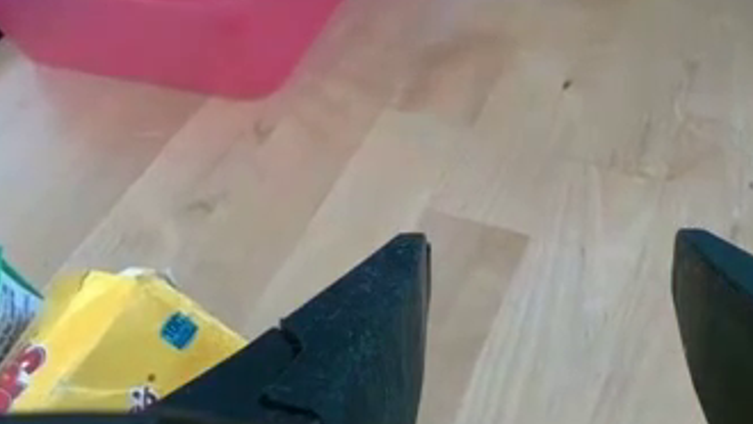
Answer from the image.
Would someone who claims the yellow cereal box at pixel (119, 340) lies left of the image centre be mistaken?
no
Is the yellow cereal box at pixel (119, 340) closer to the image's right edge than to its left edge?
no
